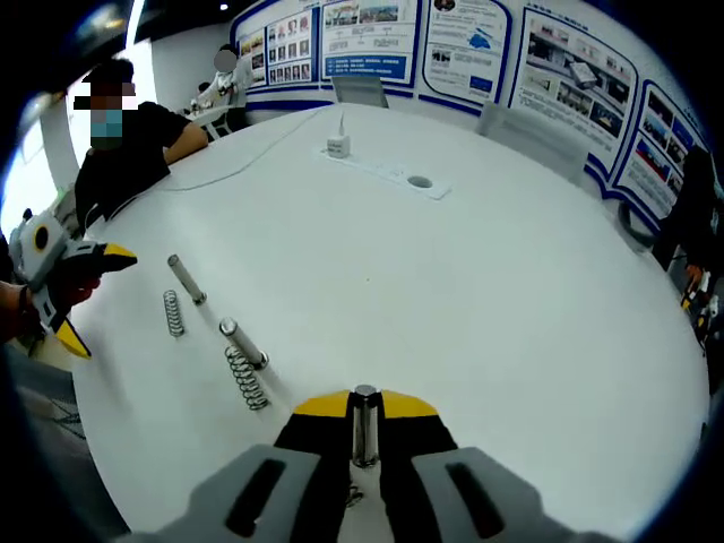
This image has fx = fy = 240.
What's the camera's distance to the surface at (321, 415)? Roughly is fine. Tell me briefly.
8 centimeters from the camera.
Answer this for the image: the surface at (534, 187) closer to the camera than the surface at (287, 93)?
Yep
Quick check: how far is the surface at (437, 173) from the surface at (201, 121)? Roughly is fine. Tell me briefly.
201 centimeters or so.
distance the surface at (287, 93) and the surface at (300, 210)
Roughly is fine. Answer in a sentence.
I'd say 329 centimeters.
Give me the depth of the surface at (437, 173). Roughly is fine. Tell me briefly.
Close to 38 centimeters.
